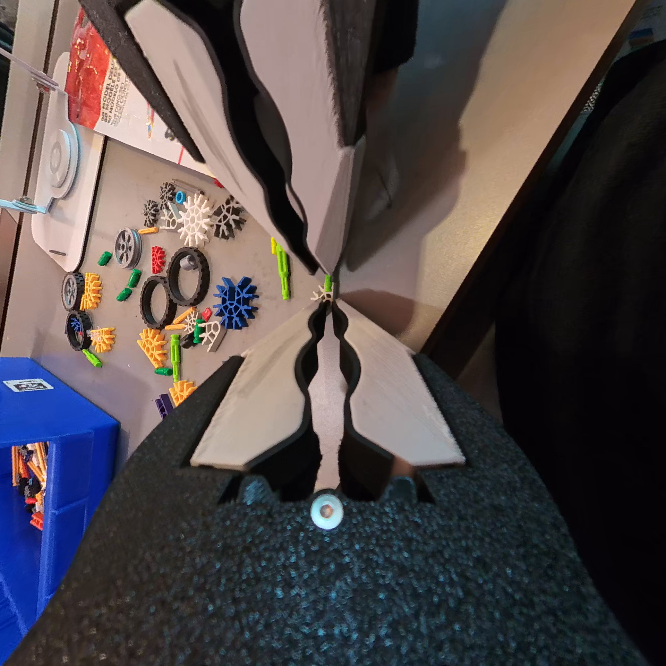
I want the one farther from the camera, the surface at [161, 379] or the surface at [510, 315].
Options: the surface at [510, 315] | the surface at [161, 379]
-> the surface at [161, 379]
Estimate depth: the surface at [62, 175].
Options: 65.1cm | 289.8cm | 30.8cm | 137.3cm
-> 30.8cm
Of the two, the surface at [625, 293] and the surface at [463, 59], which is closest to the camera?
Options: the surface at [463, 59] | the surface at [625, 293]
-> the surface at [625, 293]
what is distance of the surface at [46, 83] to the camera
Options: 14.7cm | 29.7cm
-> 29.7cm
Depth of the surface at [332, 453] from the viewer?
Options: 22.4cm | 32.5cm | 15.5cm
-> 15.5cm
